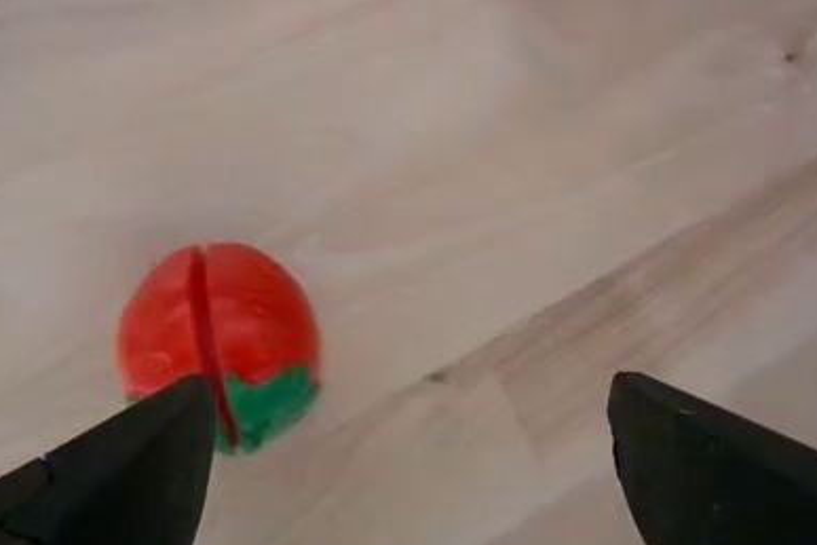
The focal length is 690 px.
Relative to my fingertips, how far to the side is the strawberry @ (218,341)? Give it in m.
left by 0.032
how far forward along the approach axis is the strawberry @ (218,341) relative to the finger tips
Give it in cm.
2.5
